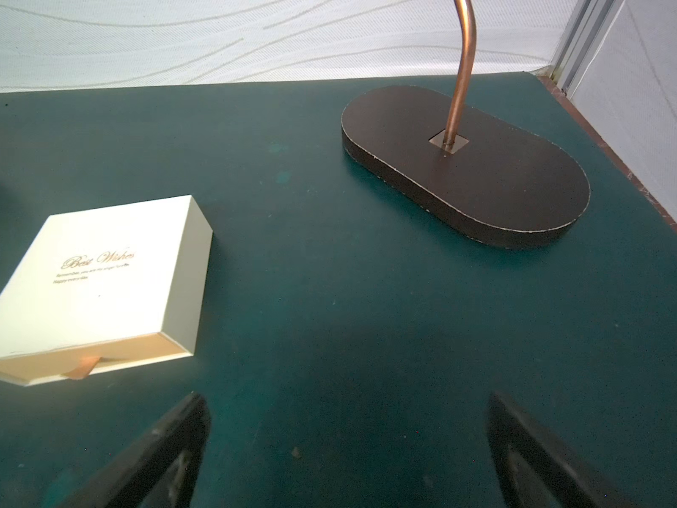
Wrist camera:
Question: What is the distance between the camera and the point at <11, 103>? Report lengths in meters.
Answer: 0.361 meters

Question: What is the distance between the camera and the point at <265, 150>? Report lengths in meters.
Answer: 0.296 meters

Question: What is the distance between the camera and the point at <330, 340>? Report lengths in meters.
Answer: 0.179 meters

Question: What is the distance between the camera and the point at <504, 327>? Report lengths in meters.
Answer: 0.183 meters

